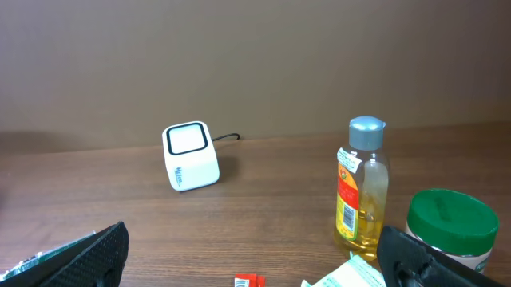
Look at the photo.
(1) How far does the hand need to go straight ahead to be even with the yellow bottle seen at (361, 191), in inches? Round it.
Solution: 6 in.
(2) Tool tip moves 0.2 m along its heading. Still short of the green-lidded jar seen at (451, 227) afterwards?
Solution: no
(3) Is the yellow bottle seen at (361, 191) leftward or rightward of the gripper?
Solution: It's right for the yellow bottle seen at (361, 191).
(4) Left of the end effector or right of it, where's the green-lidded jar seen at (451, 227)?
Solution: Confirmed: right.
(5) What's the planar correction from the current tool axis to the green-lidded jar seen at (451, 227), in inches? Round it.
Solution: Go 6 in right and 3 in down.
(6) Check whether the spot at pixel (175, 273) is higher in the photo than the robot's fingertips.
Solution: No.
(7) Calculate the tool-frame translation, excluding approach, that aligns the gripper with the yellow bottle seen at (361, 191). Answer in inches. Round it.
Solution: Go 4 in right and 3 in down.
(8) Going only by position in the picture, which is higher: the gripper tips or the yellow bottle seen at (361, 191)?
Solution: The yellow bottle seen at (361, 191) is higher in the picture.
